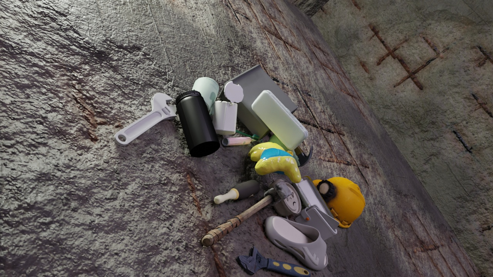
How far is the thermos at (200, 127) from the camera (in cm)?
100.8
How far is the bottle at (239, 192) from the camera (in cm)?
98.3
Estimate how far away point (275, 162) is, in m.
1.05
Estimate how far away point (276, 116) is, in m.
1.13
